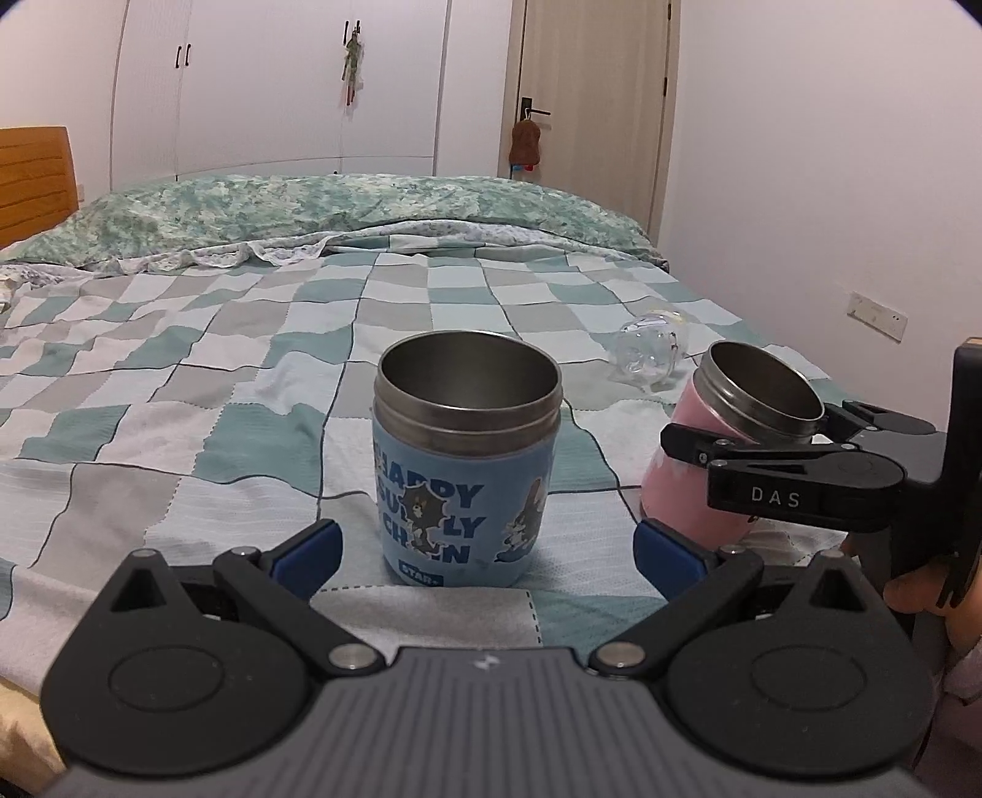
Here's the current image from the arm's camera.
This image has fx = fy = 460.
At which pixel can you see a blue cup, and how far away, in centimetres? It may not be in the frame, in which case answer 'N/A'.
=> (465,453), 16.2 centimeters
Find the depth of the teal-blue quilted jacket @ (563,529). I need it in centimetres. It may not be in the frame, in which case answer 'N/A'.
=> N/A
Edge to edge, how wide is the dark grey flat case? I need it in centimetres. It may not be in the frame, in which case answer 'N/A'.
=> N/A
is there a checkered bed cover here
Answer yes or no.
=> yes
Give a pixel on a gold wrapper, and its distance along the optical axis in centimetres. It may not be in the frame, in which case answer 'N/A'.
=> N/A
